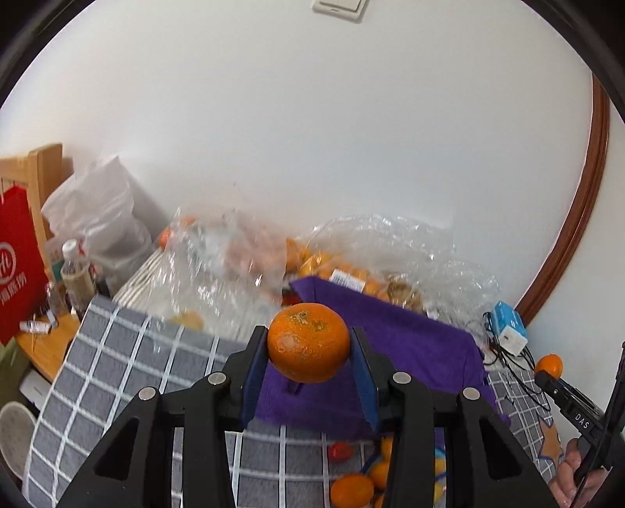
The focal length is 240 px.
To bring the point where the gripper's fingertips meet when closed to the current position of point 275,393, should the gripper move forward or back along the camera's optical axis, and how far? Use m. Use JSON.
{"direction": "forward", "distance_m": 0.062}

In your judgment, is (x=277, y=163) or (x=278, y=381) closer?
(x=278, y=381)

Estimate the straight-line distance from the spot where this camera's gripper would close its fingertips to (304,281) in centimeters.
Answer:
21.5

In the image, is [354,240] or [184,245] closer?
[184,245]

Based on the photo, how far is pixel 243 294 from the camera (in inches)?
11.62

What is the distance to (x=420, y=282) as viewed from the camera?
1.385ft

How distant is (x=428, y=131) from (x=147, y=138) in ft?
1.844

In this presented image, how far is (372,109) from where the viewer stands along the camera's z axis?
13.39 inches

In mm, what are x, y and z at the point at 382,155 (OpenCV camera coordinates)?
(134, -211, 385)

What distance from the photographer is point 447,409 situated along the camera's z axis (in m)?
0.061

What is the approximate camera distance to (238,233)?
0.324 m

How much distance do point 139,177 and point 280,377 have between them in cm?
51.0

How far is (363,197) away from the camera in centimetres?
42.8

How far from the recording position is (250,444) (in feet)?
0.573

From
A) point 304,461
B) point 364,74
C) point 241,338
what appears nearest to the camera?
point 304,461

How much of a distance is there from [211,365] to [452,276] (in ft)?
1.469

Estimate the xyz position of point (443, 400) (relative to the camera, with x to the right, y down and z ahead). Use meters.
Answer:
(0.046, 0.044, 0.065)

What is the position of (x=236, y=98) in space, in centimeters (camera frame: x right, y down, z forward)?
(-12.9, -31.0, 33.5)

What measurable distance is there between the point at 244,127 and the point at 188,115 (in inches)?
4.91

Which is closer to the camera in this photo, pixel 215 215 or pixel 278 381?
pixel 278 381

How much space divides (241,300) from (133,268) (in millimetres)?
284

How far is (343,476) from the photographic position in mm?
168

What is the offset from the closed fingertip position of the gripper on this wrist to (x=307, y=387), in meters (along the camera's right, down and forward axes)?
(-0.001, 0.092, 0.111)

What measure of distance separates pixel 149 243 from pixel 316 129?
1.318ft

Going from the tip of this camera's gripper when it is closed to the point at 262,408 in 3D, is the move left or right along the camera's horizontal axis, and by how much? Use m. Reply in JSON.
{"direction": "left", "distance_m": 0.043}

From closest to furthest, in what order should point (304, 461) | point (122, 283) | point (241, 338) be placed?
point (304, 461), point (241, 338), point (122, 283)

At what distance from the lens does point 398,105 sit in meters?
0.331
